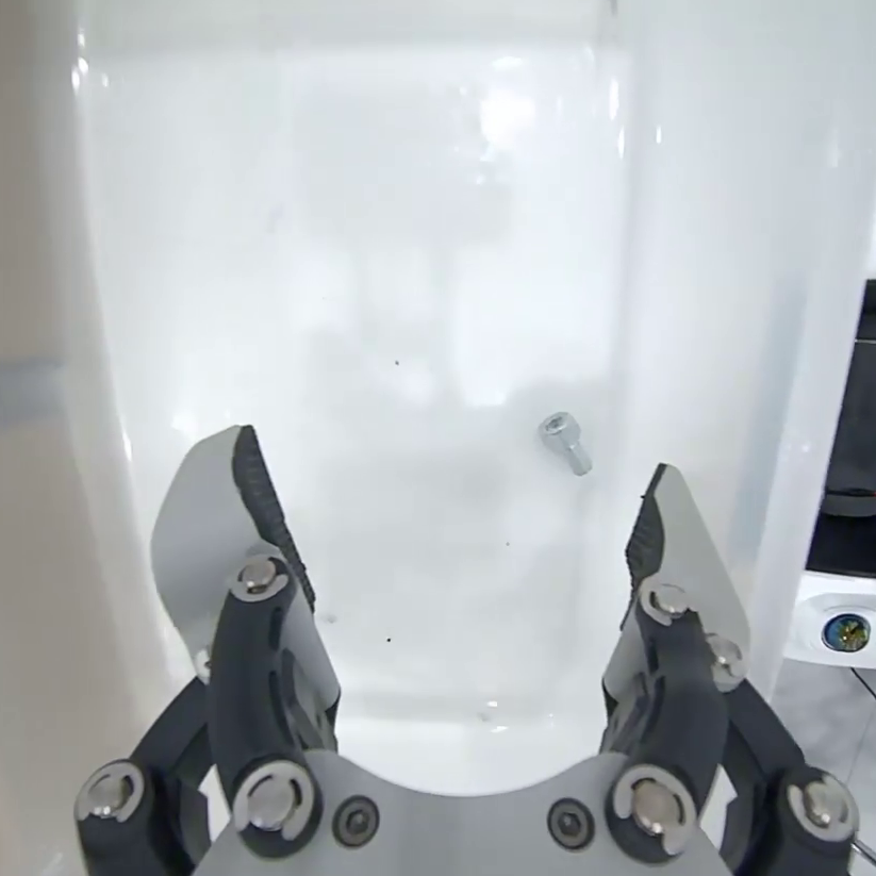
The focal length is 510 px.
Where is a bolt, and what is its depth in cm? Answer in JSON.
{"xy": [565, 443], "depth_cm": 17.7}
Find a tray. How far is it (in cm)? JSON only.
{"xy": [714, 214], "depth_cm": 15.5}
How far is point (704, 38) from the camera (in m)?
0.140
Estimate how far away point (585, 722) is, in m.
0.210
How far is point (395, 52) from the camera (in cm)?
14.4
